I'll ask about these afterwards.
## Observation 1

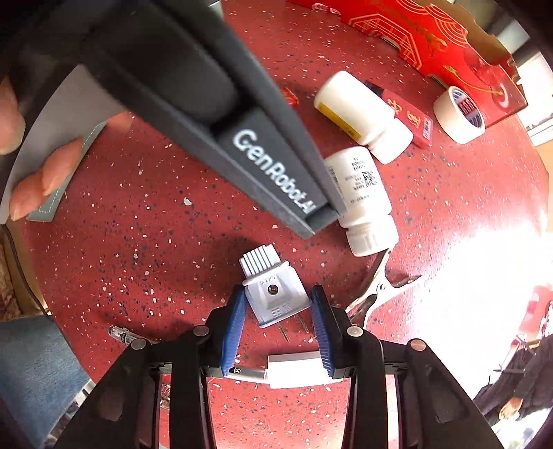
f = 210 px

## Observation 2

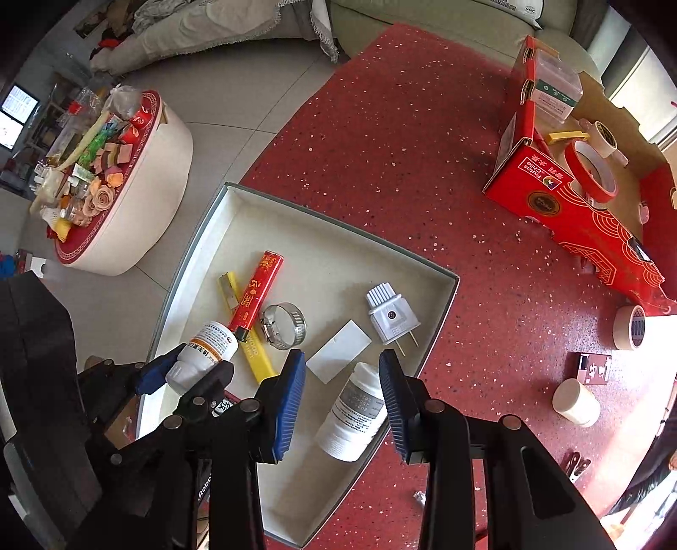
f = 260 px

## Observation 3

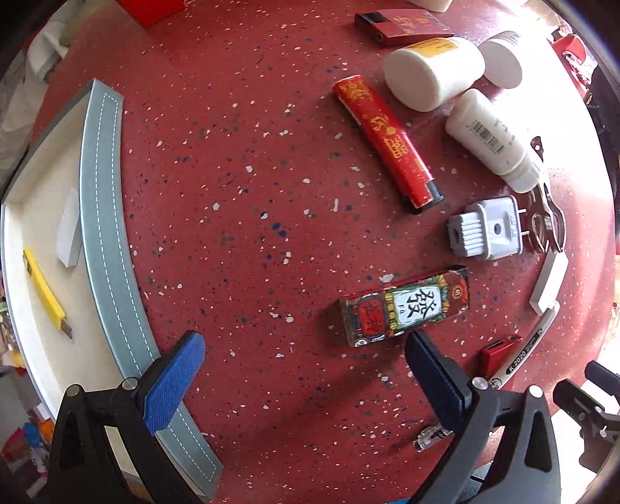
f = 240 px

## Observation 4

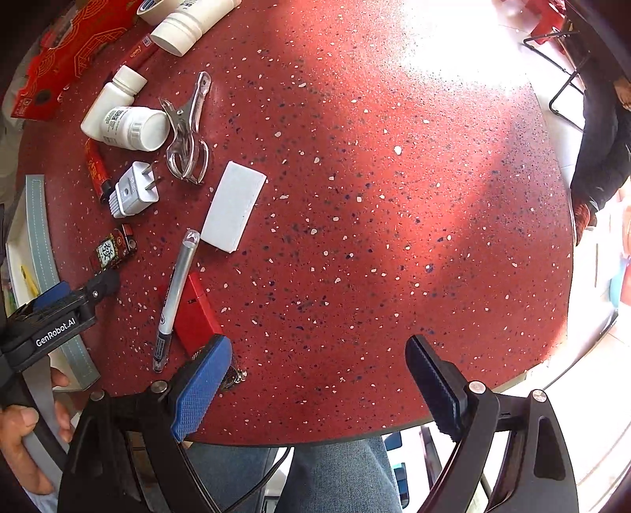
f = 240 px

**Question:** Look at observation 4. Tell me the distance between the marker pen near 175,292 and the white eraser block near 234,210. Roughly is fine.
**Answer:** Looks like 77 millimetres.

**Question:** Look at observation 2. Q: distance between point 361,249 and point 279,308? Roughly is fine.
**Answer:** Estimated: 82 millimetres.

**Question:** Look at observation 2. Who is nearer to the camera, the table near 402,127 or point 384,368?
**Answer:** The closer one is point 384,368.

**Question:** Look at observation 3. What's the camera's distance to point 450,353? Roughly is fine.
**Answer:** 119 millimetres from the camera.

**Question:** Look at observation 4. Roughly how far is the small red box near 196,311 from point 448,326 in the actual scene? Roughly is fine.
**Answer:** About 197 millimetres, straight-line.

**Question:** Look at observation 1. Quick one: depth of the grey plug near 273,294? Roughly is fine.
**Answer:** Roughly 113 millimetres.

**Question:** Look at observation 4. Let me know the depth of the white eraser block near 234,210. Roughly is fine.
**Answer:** Looks like 157 millimetres.

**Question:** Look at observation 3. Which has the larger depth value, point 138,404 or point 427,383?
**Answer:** Point 427,383 is further.

